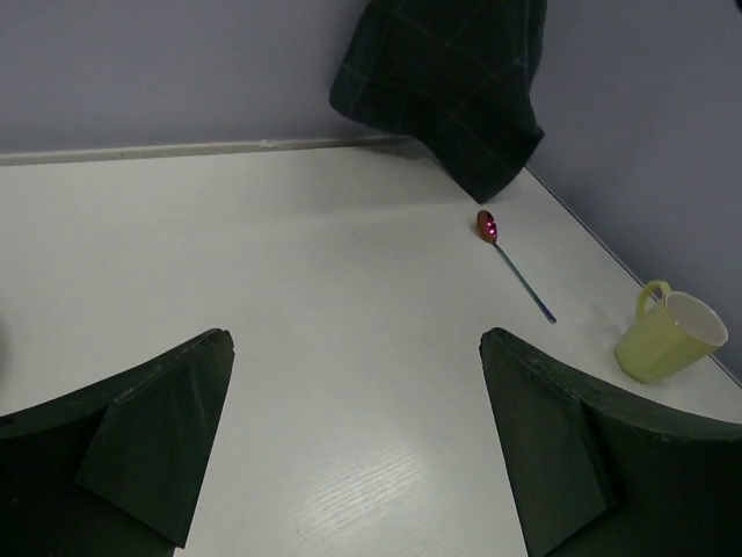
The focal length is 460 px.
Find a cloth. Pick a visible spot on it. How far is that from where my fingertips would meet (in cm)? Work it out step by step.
Where the fingertips would meet: pixel (356, 334), depth ≈ 14.9 cm
Cloth: pixel (438, 72), depth ≈ 68.2 cm
Ahead = object depth - fingertip depth = 68.2 - 14.9 = 53.3 cm
Right of the fingertips ≈ 10.3 cm
Down from the fingertips ≈ -33.7 cm
Total distance = √(ahead² + right² + down²) = √(53.3² + 10.3² + (-33.7)²) = 63.9 cm
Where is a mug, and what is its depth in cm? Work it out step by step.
Location: (670, 335)
Edge pixels: (650, 381), (693, 297)
Size in the image = √((693 - 650)² + (381 - 297)²) = 94 px
Physical size ≈ 12.0 cm
Distance from the camera = focal length · physical size / size in the image = 460 · 12.0 / 94 = 58.7 cm
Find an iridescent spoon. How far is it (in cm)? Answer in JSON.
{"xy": [485, 221], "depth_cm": 70.4}
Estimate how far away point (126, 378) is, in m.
0.100
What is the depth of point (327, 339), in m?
0.497
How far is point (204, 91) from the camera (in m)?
0.613
